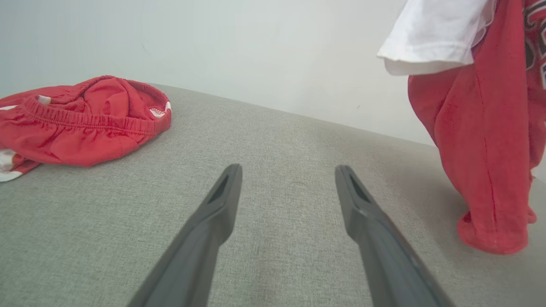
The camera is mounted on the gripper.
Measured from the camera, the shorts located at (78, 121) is 25 cm away.
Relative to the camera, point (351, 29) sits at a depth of 58 cm.
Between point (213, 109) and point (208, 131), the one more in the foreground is point (208, 131).
